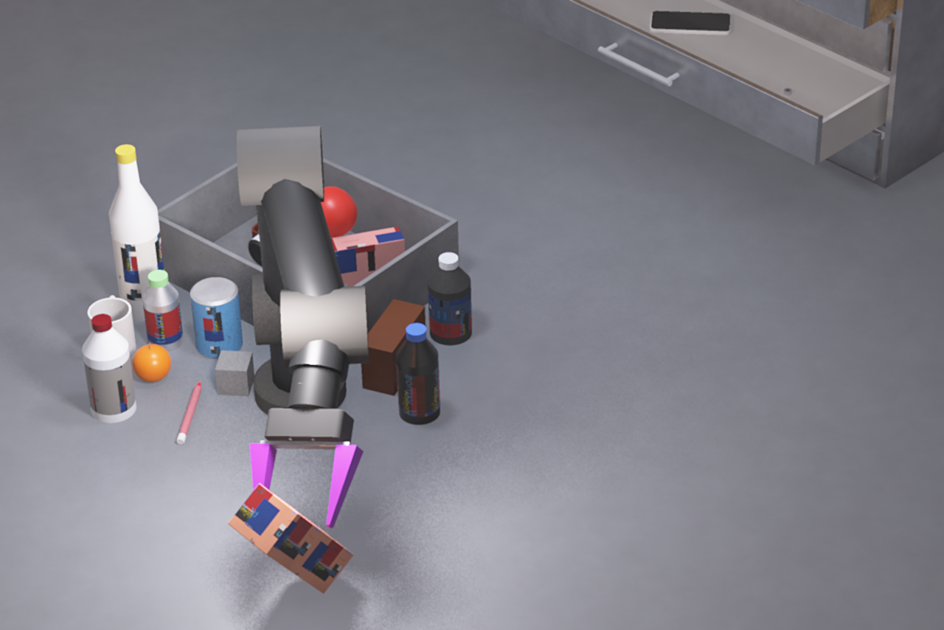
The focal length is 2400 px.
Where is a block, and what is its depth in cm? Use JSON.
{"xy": [389, 345], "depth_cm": 364.9}
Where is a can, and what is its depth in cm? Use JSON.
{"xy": [216, 316], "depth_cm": 371.7}
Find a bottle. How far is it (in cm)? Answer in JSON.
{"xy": [133, 233], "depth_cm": 375.2}
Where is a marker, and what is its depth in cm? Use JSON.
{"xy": [189, 414], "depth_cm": 364.0}
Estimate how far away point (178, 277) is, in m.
3.915
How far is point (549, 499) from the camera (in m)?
3.482
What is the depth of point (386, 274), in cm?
375.5
